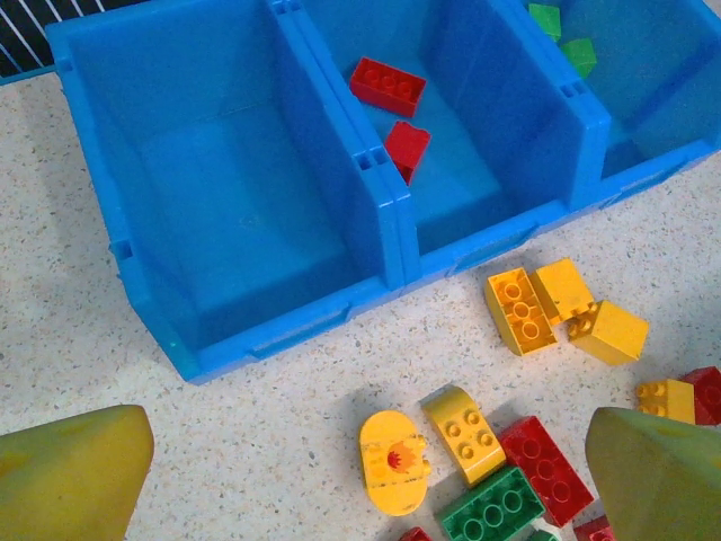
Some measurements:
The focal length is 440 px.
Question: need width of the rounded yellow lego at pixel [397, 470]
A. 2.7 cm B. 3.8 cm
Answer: B.

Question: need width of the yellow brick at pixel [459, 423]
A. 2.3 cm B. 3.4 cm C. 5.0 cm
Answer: B.

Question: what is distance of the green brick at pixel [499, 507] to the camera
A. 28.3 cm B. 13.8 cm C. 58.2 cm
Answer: A.

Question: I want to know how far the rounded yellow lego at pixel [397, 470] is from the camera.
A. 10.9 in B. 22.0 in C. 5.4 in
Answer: A.

